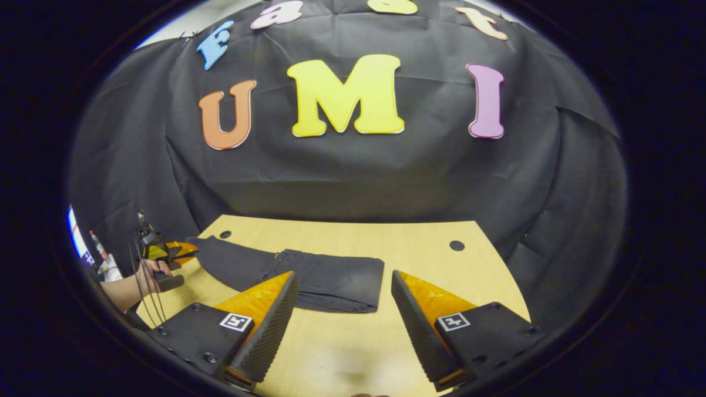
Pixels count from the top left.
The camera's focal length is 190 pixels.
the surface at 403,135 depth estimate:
53.8 cm
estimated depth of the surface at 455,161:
55.9 cm
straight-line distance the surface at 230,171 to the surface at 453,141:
85.1 cm
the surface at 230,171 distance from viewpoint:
66.3 cm
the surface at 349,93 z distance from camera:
50.1 cm
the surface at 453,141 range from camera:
52.4 cm
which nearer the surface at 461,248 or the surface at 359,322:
the surface at 359,322
